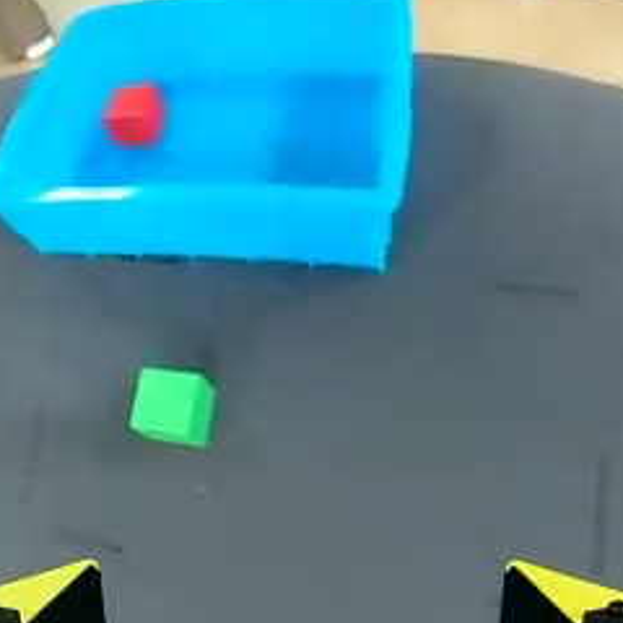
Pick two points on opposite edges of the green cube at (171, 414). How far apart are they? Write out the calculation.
True size ≈ 3.5 cm
Opposite edges: (167, 443), (179, 369)
Apparent size = √((179 - 167)² + (443 - 369)²) = 75 px
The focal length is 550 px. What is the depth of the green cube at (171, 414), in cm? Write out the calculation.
Distance from the camera = focal length · true size / apparent size = 550 · 3.5 / 75 = 25.7 cm
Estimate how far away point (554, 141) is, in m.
0.30
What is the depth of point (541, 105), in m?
0.32
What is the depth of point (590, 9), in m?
1.29
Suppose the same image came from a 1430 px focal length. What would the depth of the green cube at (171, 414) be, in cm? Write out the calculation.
Distance from the camera = focal length · true size / apparent size = 1430 · 3.5 / 75 = 66.7 cm
